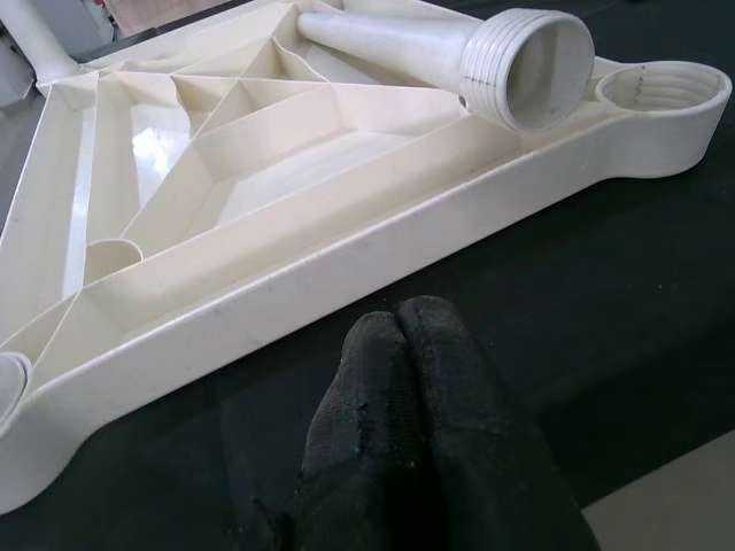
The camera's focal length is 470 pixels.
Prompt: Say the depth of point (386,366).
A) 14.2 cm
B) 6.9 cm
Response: B

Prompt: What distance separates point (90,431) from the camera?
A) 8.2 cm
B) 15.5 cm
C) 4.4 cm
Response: B

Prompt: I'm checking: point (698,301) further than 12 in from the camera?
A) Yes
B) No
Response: B

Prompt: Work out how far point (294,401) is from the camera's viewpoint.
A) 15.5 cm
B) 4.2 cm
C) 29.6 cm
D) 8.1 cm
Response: A

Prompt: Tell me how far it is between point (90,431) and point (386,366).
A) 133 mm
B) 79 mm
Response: A

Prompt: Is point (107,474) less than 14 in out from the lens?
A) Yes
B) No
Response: A

